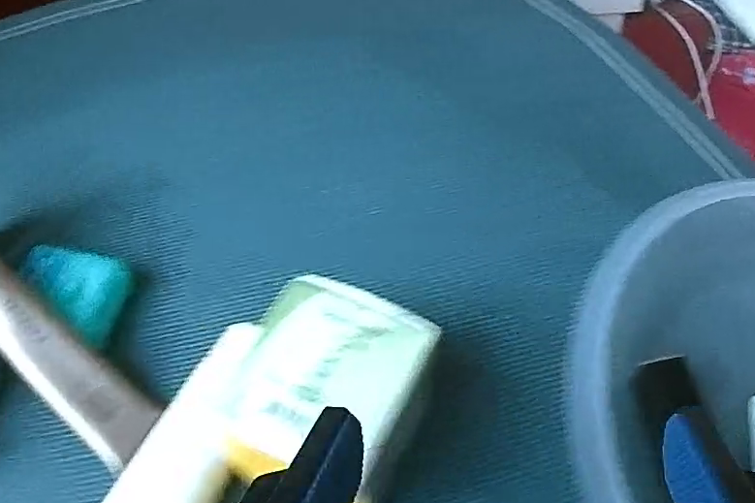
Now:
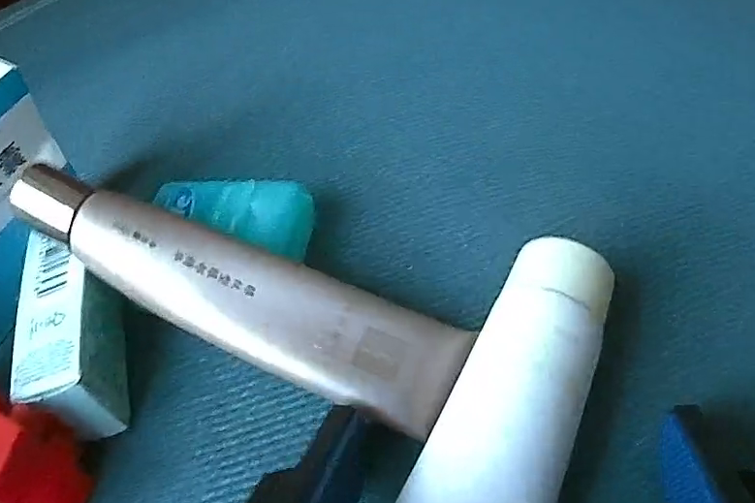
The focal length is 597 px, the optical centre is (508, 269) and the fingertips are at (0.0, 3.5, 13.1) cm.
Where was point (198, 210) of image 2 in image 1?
[53, 273]
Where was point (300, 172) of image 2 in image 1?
[133, 248]
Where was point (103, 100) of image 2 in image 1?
[4, 166]
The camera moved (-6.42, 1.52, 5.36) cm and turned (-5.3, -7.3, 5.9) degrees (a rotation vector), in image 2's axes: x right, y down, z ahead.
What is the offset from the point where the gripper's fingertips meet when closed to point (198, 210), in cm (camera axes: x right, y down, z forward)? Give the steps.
In image 1: (53, 273)
Lens distortion: too large to triangulate
Depth by eye ≈ 14.2 cm
Right of the camera ≈ -8.2 cm
Down from the camera ≈ -1.6 cm
From the fingertips = (right, down, depth) - fingertips = (-8.2, -1.6, 14.2) - (0.0, 3.5, 13.1) = (-8.2, -5.1, 1.1) cm
Between the fingers? no
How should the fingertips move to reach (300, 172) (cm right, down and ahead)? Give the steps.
In image 1: (133, 248)
Lens distortion: too large to triangulate
Depth by eye ≈ 17.5 cm
Right of the camera ≈ -6.4 cm
Down from the camera ≈ -3.0 cm
From the fingertips = (right, down, depth) - fingertips = (-6.4, -3.0, 17.5) - (0.0, 3.5, 13.1) = (-6.4, -6.5, 4.4) cm
Between the fingers? no
